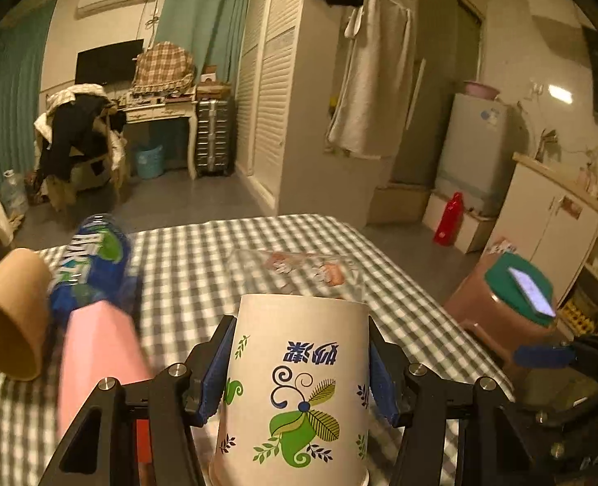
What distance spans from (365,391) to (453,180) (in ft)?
5.99

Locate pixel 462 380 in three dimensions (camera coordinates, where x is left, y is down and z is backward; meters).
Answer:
(-0.141, 0.115, -0.159)

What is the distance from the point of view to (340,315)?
0.08 metres

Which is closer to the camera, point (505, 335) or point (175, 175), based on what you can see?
point (505, 335)

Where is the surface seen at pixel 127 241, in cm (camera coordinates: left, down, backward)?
(16.1, -0.4, -19.9)

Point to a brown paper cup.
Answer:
(12, 312)

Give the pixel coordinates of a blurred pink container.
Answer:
[100, 370]

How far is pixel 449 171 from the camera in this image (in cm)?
151.0

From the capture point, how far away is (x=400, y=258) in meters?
1.33

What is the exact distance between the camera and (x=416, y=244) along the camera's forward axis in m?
1.52

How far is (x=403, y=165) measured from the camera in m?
1.52

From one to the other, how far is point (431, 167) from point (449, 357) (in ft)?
5.90

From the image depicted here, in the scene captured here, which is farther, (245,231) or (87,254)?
(245,231)

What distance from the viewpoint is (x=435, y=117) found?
140.3cm

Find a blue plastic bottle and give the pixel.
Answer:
(92, 271)

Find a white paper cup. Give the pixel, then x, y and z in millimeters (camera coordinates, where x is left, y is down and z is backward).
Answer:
(298,399), at (0, 45, -63)

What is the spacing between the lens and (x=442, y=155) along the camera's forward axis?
153.4 centimetres

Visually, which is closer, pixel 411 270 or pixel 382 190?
pixel 411 270

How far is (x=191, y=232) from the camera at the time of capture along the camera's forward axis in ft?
1.02

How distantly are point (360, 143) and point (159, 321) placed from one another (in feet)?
4.08

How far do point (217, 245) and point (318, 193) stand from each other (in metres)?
1.10
